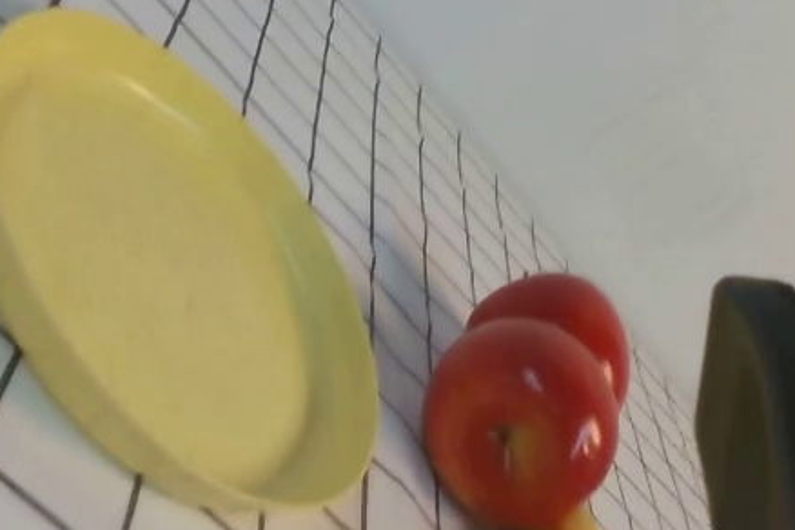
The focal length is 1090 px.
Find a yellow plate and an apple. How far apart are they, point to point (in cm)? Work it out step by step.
Yellow plate: at (166, 280), depth ≈ 37.1 cm
Apple: at (521, 412), depth ≈ 43.1 cm
Gap across the image ≈ 14.1 cm
Depth gap = 43.1 - 37.1 = 6.0 cm
Total distance = √(gap across the image² + depth gap²) = √(14.1² + 6.0²) = 15.3 cm
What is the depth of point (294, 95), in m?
0.584
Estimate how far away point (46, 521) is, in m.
0.271
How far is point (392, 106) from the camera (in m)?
0.721
